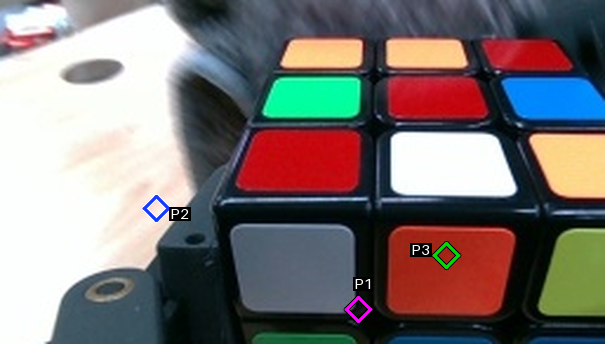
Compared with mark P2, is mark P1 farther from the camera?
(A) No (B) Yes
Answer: (A) No
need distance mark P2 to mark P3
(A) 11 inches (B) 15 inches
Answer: (A) 11 inches
